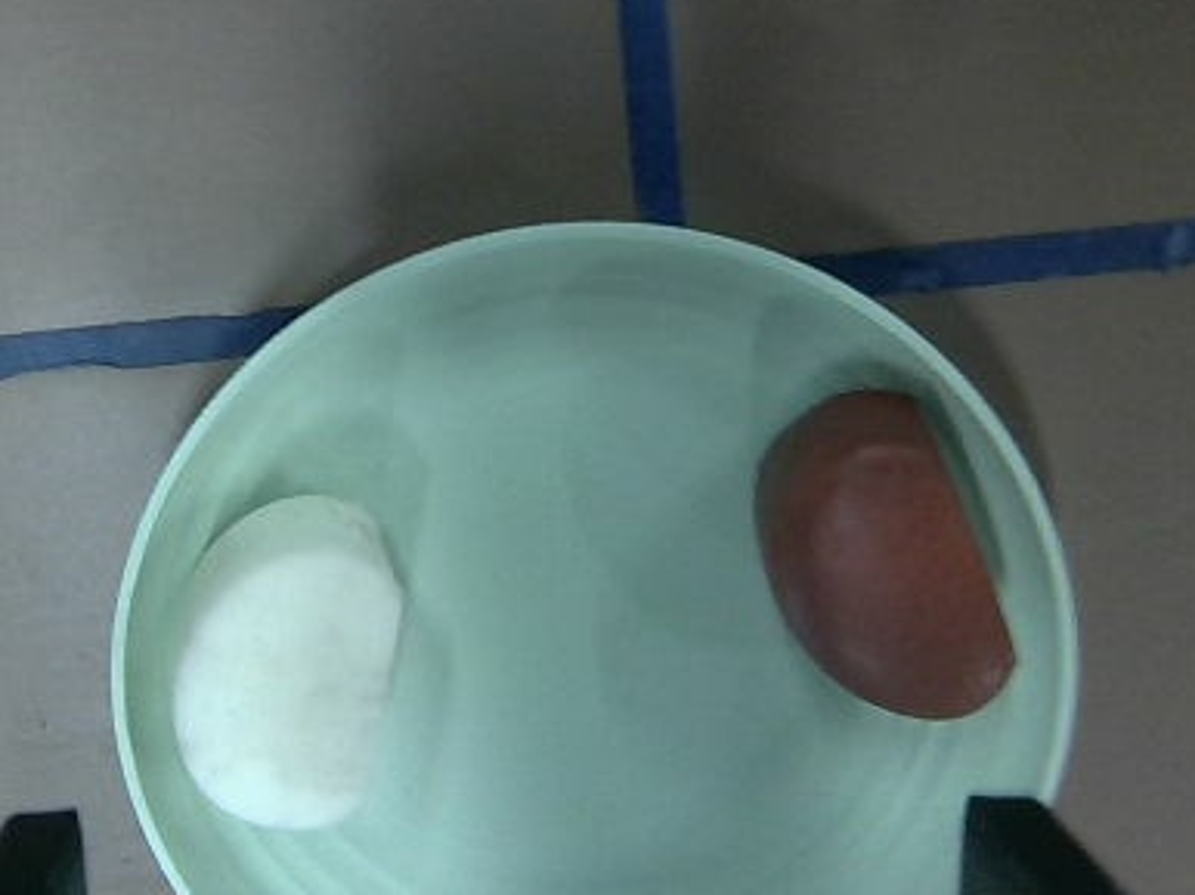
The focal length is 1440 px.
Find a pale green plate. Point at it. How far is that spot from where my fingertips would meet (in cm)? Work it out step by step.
Where the fingertips would meet: at (512, 846), depth ≈ 16.0 cm
Pale green plate: at (636, 843), depth ≈ 33.1 cm
Ahead = object depth - fingertip depth = 33.1 - 16.0 = 17.1 cm
Right of the fingertips ≈ 4.2 cm
Down from the fingertips ≈ 6.1 cm
Distance = sqrt(ahead^2 + right^2 + down^2) = sqrt(17.1^2 + 4.2^2 + 6.1^2) = 18.6 cm
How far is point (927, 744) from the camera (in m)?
0.318
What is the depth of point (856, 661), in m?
0.282
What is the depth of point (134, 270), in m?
0.307
